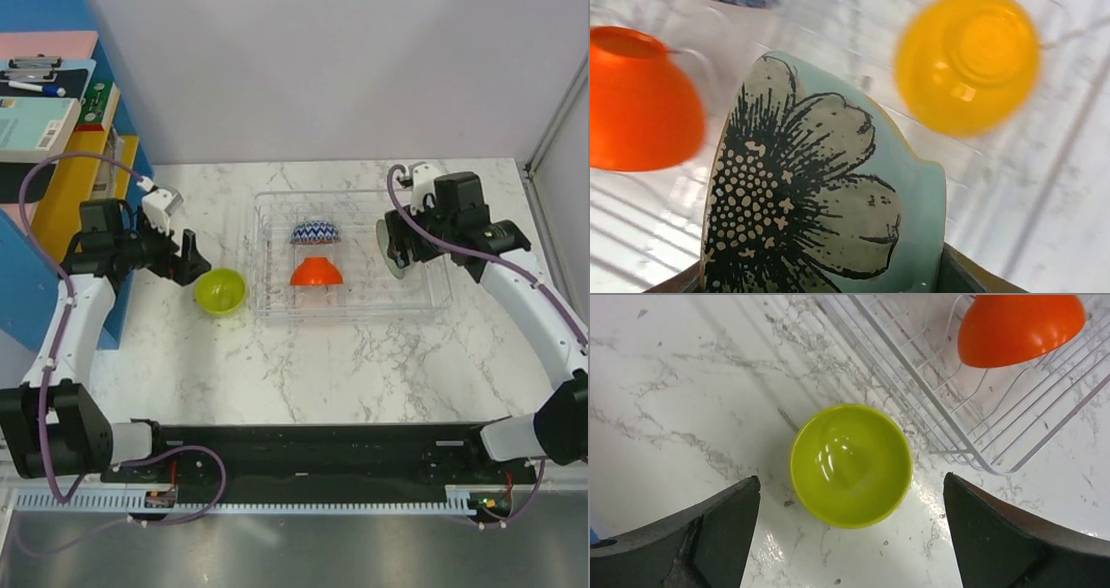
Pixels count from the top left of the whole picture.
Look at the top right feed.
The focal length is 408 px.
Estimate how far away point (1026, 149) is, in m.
0.343
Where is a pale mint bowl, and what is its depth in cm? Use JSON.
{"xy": [821, 225], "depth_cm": 10.7}
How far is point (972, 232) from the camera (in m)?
0.346
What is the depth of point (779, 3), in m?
0.343
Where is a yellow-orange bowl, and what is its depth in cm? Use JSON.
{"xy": [970, 58], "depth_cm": 26.5}
